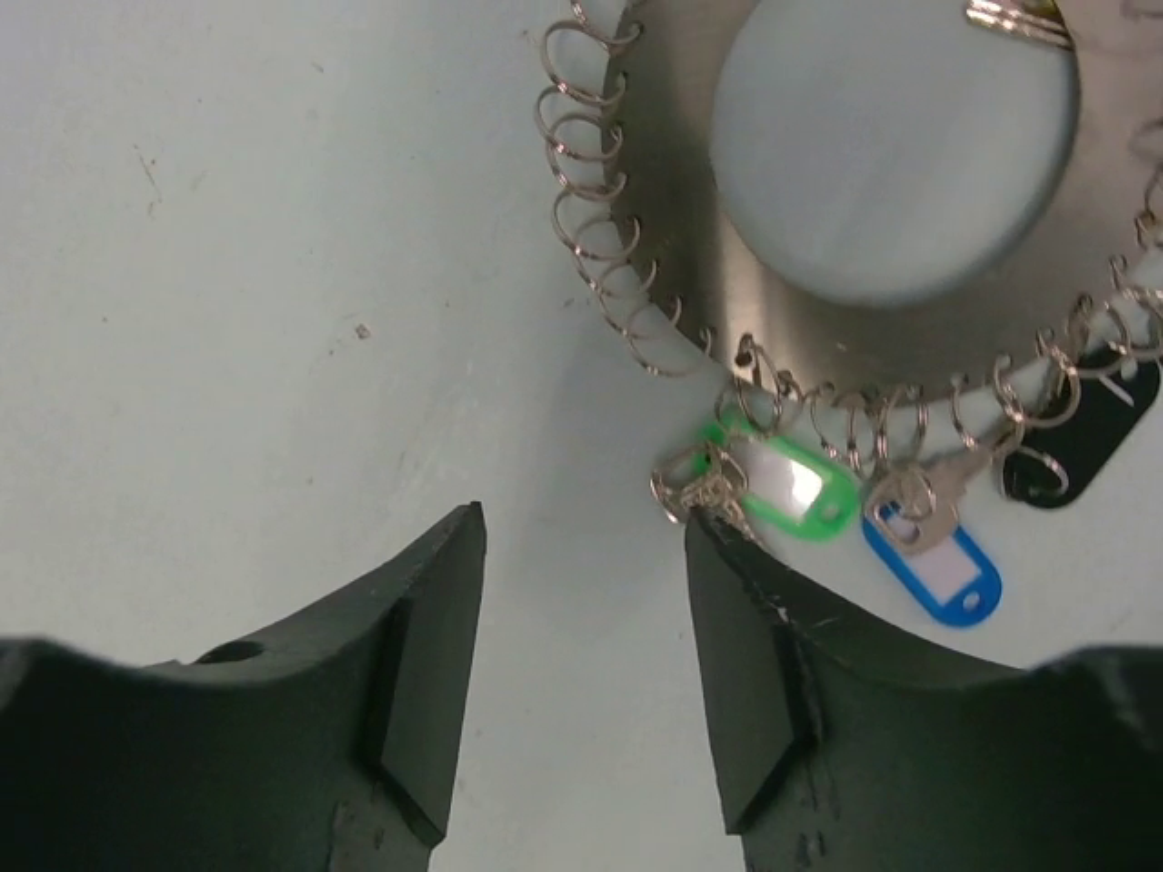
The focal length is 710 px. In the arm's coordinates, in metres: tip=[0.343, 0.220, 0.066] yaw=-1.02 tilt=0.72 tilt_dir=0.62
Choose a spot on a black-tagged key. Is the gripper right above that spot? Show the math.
Black-tagged key: pixel (1056, 464)
Going straight down, the gripper lands at: (598, 467)
Error right in the image ≈ 0.121 m
Error up in the image ≈ 0.003 m
Image right, in the arm's axes = (cos(yaw), sin(yaw)) = (cos(-1.02), sin(-1.02)) = (0.523, -0.852)
Image up, in the arm's axes = (-sin(yaw), cos(yaw)) = (0.852, 0.523)
Move = error right · image right + error up · image up = 0.121 · (0.523, -0.852) + 0.003 · (0.852, 0.523) = (0.066, -0.102) m
New position = tip + move = (0.343, 0.220) + (0.066, -0.102) = (0.409, 0.118) m
Distance to move = √(0.066² + (-0.102)²) = 0.121 m
Lined up (within 0.02 m)? 0.121 ≥ 0.02, so no
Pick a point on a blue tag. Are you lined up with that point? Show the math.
Blue tag: pixel (951, 580)
Going straight down, the gripper lands at: (598, 467)
Error right in the image ≈ 0.100 m
Error up in the image ≈ -0.032 m
Image right, in the arm's axes = (cos(yaw), sin(yaw)) = (cos(-1.02), sin(-1.02)) = (0.523, -0.852)
Image up, in the arm's axes = (-sin(yaw), cos(yaw)) = (0.852, 0.523)
Move = error right · image right + error up · image up = 0.100 · (0.523, -0.852) + (-0.032) · (0.852, 0.523) = (0.025, -0.102) m
New position = tip + move = (0.343, 0.220) + (0.025, -0.102) = (0.368, 0.118) m
Distance to move = √(0.025² + (-0.102)²) = 0.105 m
Lined up (within 0.02 m)? 0.105 ≥ 0.02, so no
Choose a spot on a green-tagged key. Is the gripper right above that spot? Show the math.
Green-tagged key: pixel (809, 500)
Going straight down, the gripper lands at: (598, 467)
Error right in the image ≈ 0.060 m
Error up in the image ≈ -0.009 m
Image right, in the arm's axes = (cos(yaw), sin(yaw)) = (cos(-1.02), sin(-1.02)) = (0.523, -0.852)
Image up, in the arm's axes = (-sin(yaw), cos(yaw)) = (0.852, 0.523)
Move = error right · image right + error up · image up = 0.060 · (0.523, -0.852) + (-0.009) · (0.852, 0.523) = (0.024, -0.056) m
New position = tip + move = (0.343, 0.220) + (0.024, -0.056) = (0.367, 0.164) m
Distance to move = √(0.024² + (-0.056)²) = 0.061 m
Lined up (within 0.02 m)? 0.061 ≥ 0.02, so no
